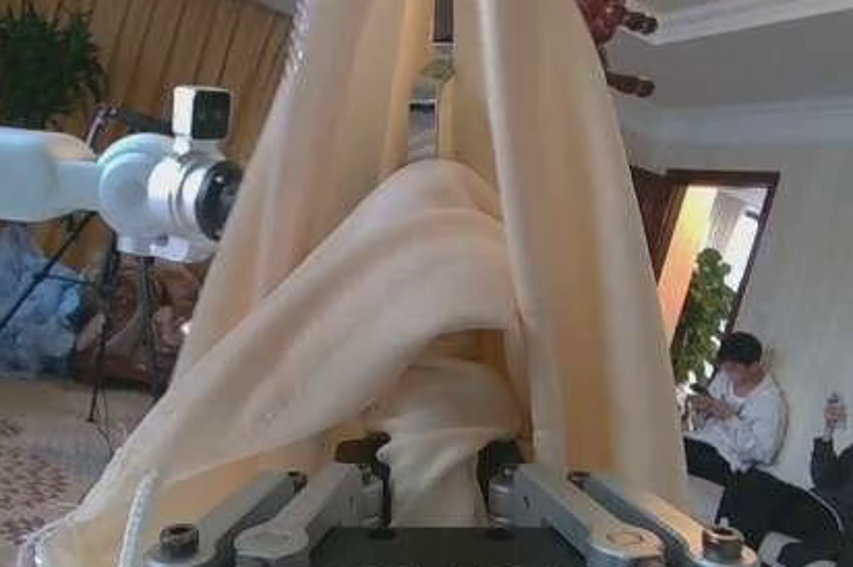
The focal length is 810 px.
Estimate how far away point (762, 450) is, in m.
4.04
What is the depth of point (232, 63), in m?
4.88
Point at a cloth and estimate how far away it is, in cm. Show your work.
Position in the image: (748, 439)
Endpoints: (725, 460), (760, 380)
Size in pixels = sqrt((760 - 725)**2 + (460 - 380)**2) = 87 px
True size ~ 44.3 cm
Distance from the camera = focal length * true size / size in pixels = 810 * 44.3 / 87 = 412.4 cm
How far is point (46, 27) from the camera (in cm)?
410.4
